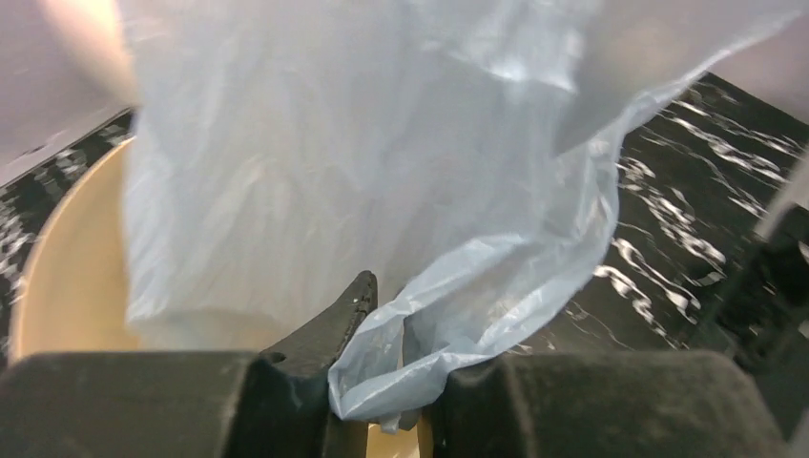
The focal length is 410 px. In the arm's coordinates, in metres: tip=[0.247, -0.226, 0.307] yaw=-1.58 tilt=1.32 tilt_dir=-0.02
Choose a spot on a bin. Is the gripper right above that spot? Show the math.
Bin: at (67, 248)
Where the gripper would land: (386, 377)
Offset right in the image ≈ -0.177 m
Offset up in the image ≈ 0.040 m
Image right, in the arm's axes = (cos(yaw), sin(yaw)) = (cos(-1.58), sin(-1.58)) = (-0.009, -1.000)
Image up, in the arm's axes = (-sin(yaw), cos(yaw)) = (1.000, -0.009)
Move = offset right × image right + offset up × image up = -0.177 × (-0.009, -1.000) + 0.040 × (1.000, -0.009) = (0.042, 0.177) m
New position = tip + move = (0.247, -0.226) + (0.042, 0.177) = (0.289, -0.049) m
Length of the move = √(0.042² + 0.177²) = 0.182 m
Lined up (within 0.02 m)? 0.182 ≥ 0.02, so no
